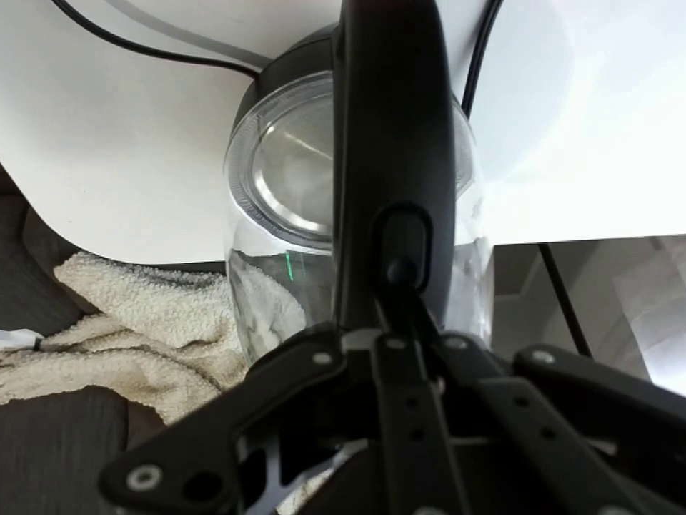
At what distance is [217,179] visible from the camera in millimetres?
411

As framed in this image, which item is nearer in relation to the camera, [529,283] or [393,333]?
[393,333]

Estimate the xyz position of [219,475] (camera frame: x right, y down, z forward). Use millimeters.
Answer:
(-21, 36, 85)

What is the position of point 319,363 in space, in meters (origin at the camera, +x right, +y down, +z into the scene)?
(-0.005, 0.024, 0.117)

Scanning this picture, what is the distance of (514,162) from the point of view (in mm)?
421

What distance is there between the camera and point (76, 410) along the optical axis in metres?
1.24

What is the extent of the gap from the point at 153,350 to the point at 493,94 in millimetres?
982

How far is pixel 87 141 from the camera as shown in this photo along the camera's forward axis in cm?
37.4

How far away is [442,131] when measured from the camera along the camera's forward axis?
16.8cm

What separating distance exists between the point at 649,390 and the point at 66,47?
35.2cm

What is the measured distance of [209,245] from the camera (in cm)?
47.3

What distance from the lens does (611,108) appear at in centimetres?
38.5

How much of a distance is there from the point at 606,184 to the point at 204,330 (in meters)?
0.75

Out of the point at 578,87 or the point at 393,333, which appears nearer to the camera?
the point at 393,333

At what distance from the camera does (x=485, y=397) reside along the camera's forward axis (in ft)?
0.34

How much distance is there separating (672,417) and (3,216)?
1.11 m

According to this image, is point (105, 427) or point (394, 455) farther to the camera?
point (105, 427)

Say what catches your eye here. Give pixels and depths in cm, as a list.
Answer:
- oblong button [405, 231]: 16.5 cm
